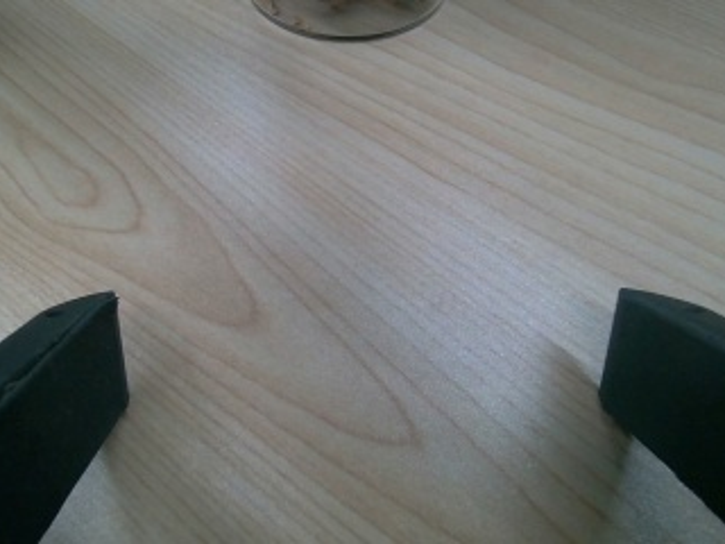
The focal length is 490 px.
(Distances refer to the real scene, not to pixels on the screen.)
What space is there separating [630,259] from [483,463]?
0.188ft

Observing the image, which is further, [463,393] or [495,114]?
[495,114]

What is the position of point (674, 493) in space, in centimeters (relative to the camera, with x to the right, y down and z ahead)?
(5.5, 3.9, 9.2)

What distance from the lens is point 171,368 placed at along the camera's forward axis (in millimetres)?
94

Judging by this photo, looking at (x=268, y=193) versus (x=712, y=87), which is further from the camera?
(x=712, y=87)

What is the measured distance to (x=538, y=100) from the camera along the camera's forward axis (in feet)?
0.443

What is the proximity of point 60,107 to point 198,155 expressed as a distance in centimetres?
4.2

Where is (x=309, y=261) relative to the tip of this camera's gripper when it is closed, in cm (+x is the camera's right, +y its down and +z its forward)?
(-0.9, -0.9, -0.5)

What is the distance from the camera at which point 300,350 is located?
0.098 meters

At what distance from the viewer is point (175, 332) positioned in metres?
0.098

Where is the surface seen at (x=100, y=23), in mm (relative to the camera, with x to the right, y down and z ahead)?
(-78, -74, 139)

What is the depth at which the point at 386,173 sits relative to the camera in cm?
12.0

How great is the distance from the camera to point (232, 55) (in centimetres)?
13.6

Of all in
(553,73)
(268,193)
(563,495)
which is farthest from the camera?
(553,73)

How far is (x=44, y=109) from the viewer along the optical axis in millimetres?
122

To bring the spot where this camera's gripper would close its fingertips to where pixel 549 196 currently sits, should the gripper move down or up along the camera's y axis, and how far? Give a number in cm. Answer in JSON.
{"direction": "up", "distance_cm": 2.4}

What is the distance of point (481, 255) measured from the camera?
112 mm

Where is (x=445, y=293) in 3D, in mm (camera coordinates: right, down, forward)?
(17, 5, 107)

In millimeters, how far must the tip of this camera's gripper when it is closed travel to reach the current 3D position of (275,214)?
27

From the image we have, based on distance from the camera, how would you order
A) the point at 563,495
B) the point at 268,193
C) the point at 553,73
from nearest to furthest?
the point at 563,495 → the point at 268,193 → the point at 553,73

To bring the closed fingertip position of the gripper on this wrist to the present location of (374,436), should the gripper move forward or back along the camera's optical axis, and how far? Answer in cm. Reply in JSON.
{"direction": "back", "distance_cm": 2.1}

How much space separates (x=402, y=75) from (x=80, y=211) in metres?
0.090

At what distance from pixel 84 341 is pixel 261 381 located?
1.45 inches

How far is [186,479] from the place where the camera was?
0.280ft

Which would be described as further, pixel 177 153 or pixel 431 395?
pixel 177 153

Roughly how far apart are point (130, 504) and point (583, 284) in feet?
0.327

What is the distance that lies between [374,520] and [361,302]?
0.041m
